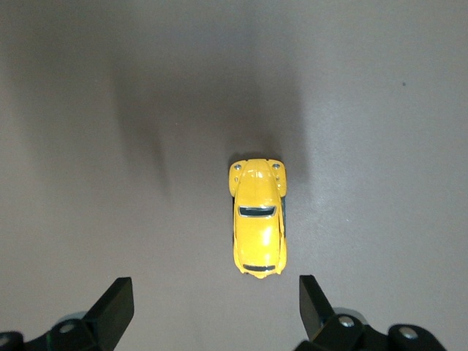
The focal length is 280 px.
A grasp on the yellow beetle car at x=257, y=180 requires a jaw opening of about 3.8 centimetres.
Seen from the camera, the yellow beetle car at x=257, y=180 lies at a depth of 20.2 centimetres.
